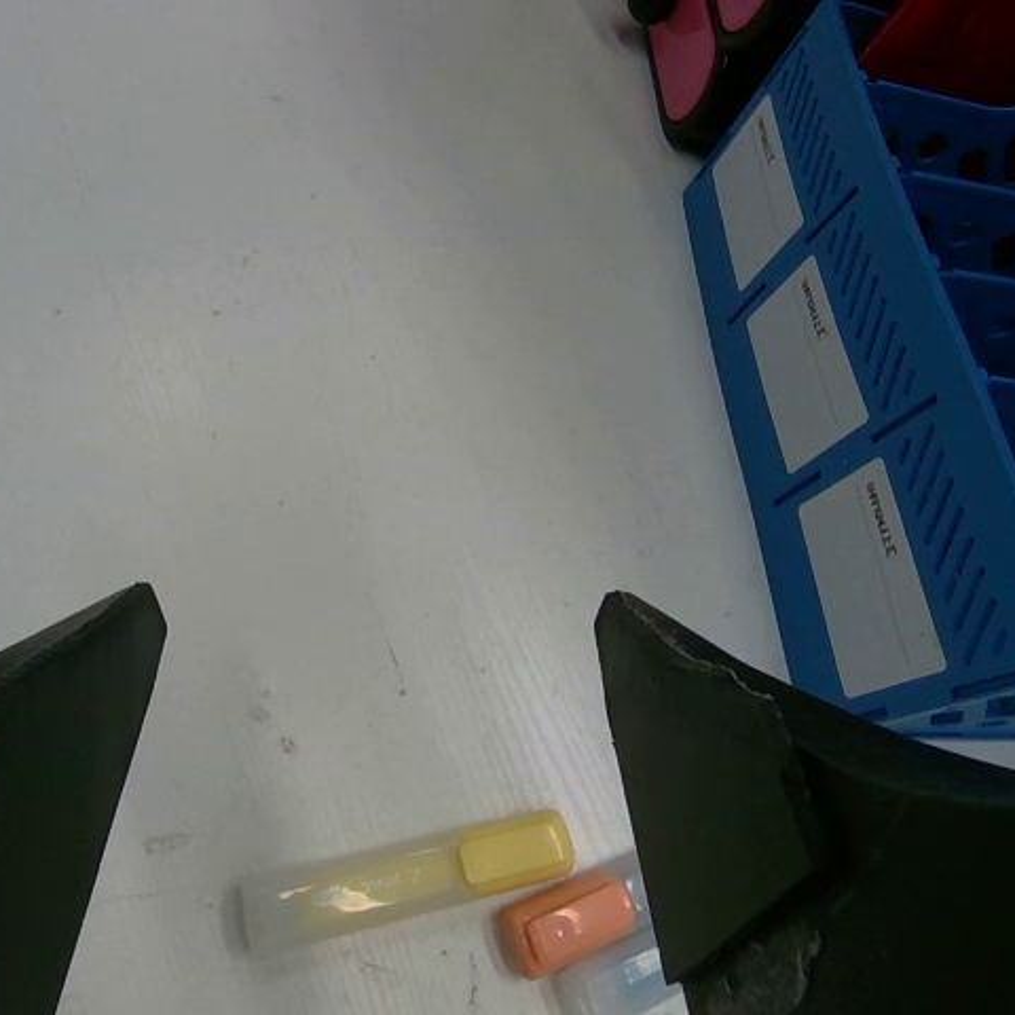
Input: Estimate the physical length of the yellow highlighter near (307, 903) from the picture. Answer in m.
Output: around 0.116 m
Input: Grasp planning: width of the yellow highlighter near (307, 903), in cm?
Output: around 2.3 cm
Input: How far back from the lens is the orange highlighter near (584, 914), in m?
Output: around 0.284 m
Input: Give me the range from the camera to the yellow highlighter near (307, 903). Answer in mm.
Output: around 278 mm
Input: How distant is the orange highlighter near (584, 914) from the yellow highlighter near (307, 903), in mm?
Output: around 95 mm
